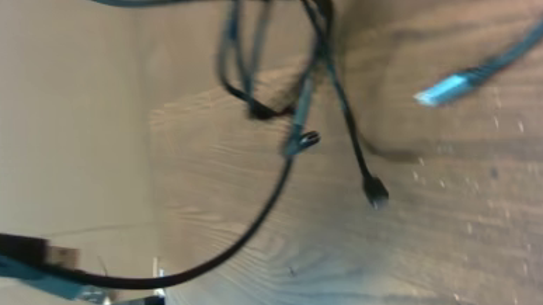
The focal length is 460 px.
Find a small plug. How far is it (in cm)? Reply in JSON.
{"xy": [455, 85], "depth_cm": 24.3}
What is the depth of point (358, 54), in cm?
31.1
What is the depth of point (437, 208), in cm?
26.4
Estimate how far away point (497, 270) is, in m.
0.232
